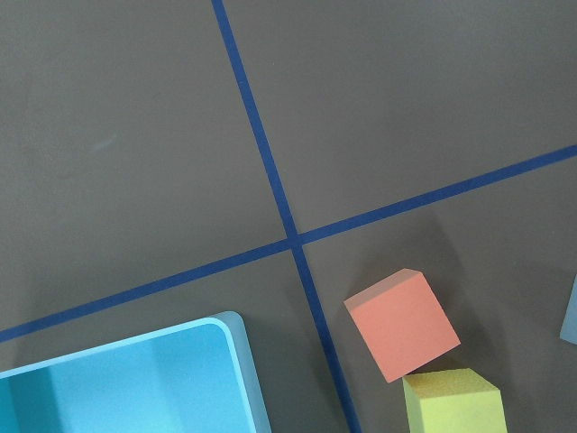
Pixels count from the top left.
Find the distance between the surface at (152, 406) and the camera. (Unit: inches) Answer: 14.9
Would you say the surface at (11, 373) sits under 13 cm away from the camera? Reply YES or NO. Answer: NO
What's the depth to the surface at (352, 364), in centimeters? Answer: 37.5
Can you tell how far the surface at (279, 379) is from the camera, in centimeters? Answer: 37.8
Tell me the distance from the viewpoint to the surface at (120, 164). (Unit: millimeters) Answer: 396
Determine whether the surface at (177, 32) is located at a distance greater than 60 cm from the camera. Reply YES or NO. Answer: NO
